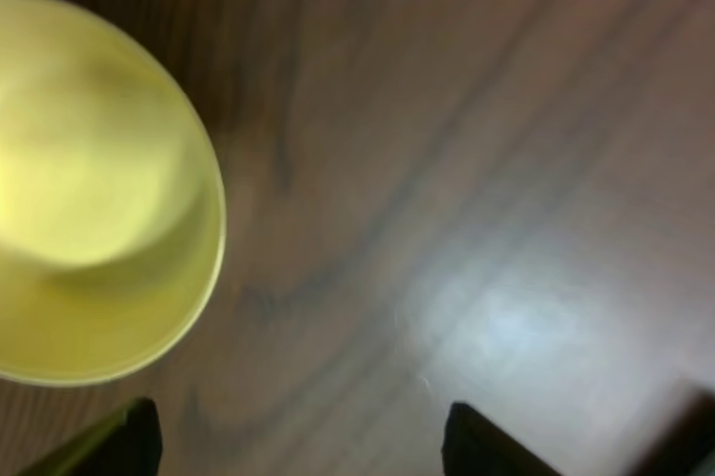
(1) Along the hand's own axes, what displacement gets it to the yellow bowl located at (27,186) (centimetres)?
Solution: Left: 10.5 centimeters / up: 2.1 centimeters / forward: 11.0 centimeters
